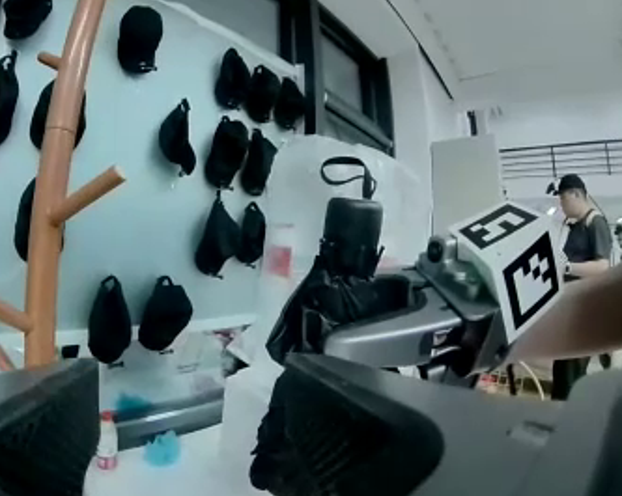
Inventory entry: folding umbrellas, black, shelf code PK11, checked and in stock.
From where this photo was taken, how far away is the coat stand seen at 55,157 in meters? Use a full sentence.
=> The coat stand seen at 55,157 sits 0.181 m from the camera.
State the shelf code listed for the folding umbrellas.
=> The shelf code is PK11.
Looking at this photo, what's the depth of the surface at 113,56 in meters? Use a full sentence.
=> The surface at 113,56 has a depth from the camera of 0.615 m.
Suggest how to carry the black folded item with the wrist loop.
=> By its handle or loop
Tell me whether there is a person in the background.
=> Yes, on the right
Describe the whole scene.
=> A gripper is in an indoor room, near a black folded umbrella with a wrist loop. Many black caps hang on a pale wall to the left, behind a brown wooden stand with pegs. A person in dark clothes and a cap stands in the background on the right.
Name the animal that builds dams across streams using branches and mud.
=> The beaver builds dams from branches and mud.
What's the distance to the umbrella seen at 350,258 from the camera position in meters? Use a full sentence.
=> The range from the camera to the umbrella seen at 350,258 is 0.207 m.
